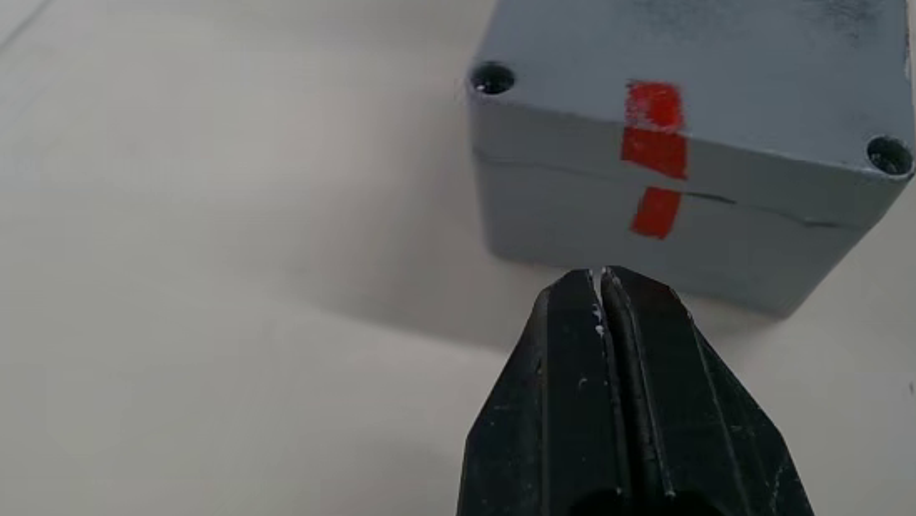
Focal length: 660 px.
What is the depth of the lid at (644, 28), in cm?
12.7
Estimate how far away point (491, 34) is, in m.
0.126
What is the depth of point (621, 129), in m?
0.116
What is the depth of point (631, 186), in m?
0.129
